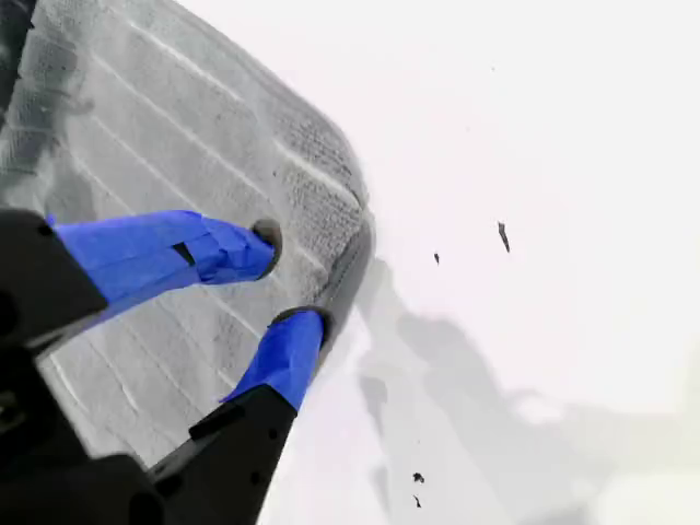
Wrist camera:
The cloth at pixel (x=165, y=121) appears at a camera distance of 192 millimeters.
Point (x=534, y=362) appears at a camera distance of 161 millimeters.
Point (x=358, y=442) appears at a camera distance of 191 millimeters.
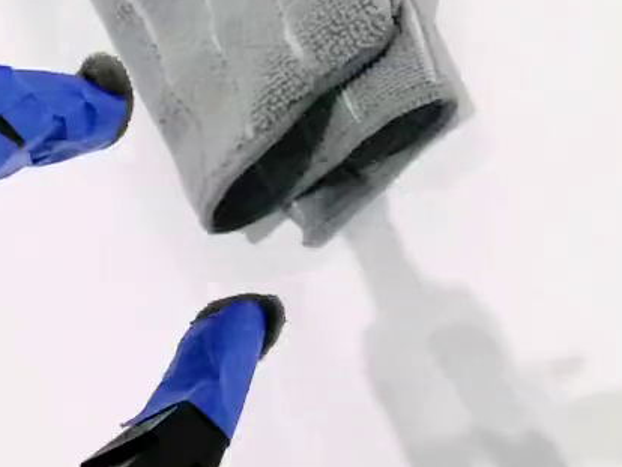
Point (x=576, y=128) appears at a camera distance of 161 millimeters.
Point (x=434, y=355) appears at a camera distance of 189 millimeters.
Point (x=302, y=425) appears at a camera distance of 215 millimeters.
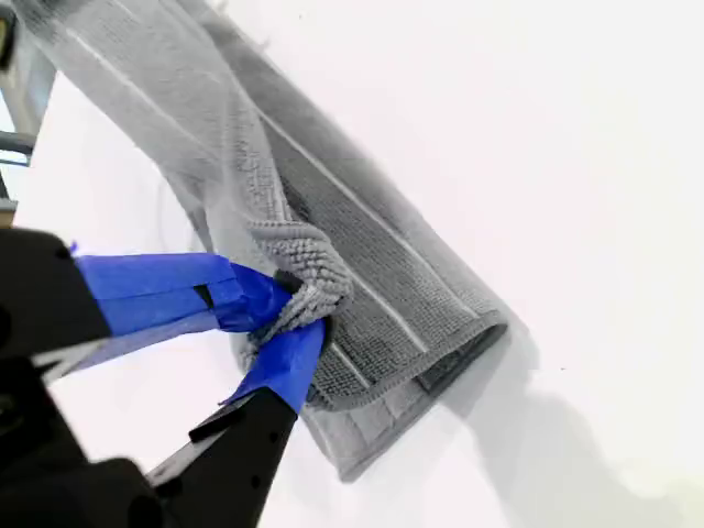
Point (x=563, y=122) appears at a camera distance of 192 millimeters.
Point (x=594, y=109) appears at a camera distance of 185 millimeters.
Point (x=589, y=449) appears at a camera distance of 187 millimeters.
